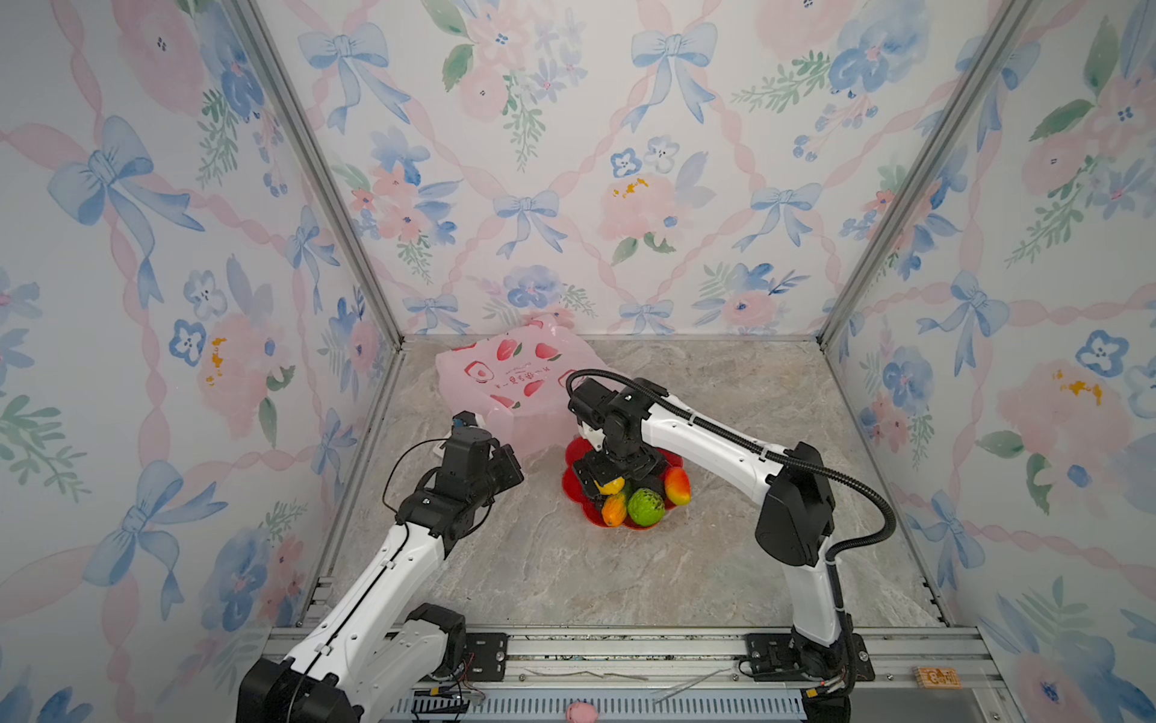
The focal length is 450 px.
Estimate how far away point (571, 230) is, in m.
1.042
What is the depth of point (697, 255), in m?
1.094
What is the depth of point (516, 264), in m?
1.109
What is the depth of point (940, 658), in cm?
77.4
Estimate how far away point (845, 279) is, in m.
1.149
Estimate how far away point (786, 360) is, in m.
1.207
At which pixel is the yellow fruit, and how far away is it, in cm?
(615, 486), 86.1 cm
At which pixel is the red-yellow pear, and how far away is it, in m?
(678, 487), 0.875 m
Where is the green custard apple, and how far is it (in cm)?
(646, 508), 82.9 cm
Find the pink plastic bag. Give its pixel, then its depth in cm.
(516, 381), 98.0 cm
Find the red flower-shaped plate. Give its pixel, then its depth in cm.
(572, 489), 91.9 cm
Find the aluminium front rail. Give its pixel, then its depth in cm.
(653, 674), 74.4 cm
